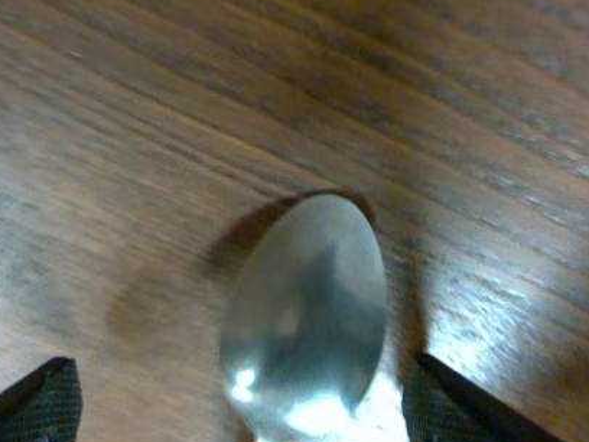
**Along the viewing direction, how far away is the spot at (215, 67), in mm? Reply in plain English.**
The distance between the lens and the spot at (215, 67) is 74 mm.

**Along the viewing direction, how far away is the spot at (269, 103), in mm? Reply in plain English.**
The distance between the lens and the spot at (269, 103) is 76 mm.

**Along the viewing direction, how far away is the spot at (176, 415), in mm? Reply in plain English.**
The distance between the lens and the spot at (176, 415) is 108 mm.

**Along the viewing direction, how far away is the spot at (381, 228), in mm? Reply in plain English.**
The distance between the lens and the spot at (381, 228) is 86 mm.

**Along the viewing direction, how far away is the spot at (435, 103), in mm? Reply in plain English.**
The distance between the lens and the spot at (435, 103) is 76 mm.

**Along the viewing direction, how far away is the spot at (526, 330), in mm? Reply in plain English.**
The distance between the lens and the spot at (526, 330) is 95 mm.

